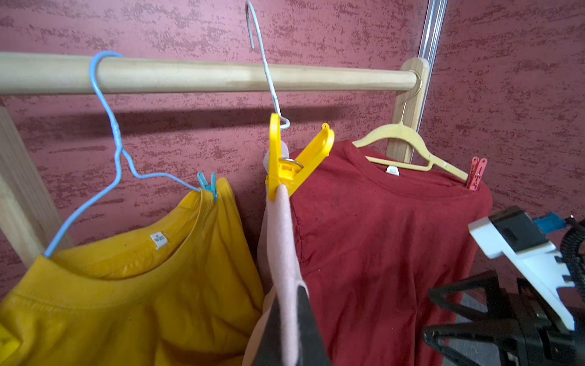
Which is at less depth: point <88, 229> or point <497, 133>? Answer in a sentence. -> Looking at point <88, 229> and point <497, 133>, the camera sits closer to point <88, 229>.
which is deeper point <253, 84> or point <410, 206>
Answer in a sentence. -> Ranking point <253, 84> and point <410, 206> by depth, the farther comes out as point <410, 206>.
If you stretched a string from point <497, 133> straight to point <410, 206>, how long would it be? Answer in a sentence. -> Taking depth into account, point <497, 133> and point <410, 206> are 37 centimeters apart.
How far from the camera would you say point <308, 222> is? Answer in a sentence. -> From the viewpoint of this photo, point <308, 222> is 43 centimeters away.
